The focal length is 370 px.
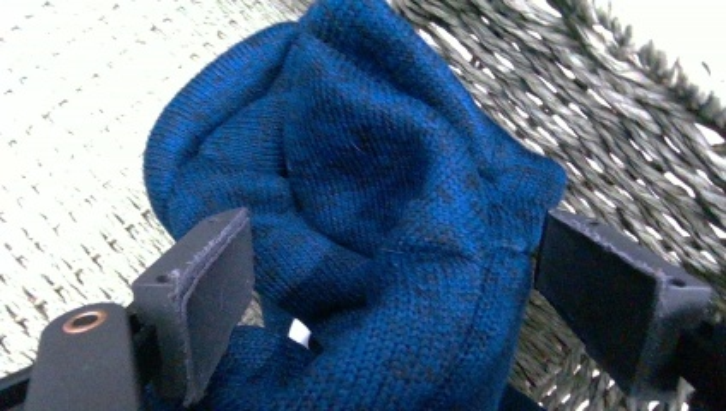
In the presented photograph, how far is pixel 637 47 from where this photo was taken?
0.241 feet

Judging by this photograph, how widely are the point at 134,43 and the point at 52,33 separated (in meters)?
0.04

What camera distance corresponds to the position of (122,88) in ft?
0.62

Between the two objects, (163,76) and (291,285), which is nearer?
(291,285)

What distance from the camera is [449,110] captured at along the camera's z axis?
9.1 centimetres

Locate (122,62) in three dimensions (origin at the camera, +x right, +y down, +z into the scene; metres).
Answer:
(-0.126, -0.075, 0.193)

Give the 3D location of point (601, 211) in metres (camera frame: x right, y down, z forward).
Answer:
(0.084, 0.002, 0.130)

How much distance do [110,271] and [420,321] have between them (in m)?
0.17

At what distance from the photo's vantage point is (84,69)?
0.19 m

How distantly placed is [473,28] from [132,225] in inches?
6.71

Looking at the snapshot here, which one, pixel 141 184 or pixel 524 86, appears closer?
pixel 524 86

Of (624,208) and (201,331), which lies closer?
(201,331)

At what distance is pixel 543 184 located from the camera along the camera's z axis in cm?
9.9

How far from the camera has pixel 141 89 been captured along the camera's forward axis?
19.0 cm

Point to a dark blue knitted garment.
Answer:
(368, 154)

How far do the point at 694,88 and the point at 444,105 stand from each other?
4.9 cm

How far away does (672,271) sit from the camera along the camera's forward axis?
0.214 ft

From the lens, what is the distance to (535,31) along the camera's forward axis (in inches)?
3.59
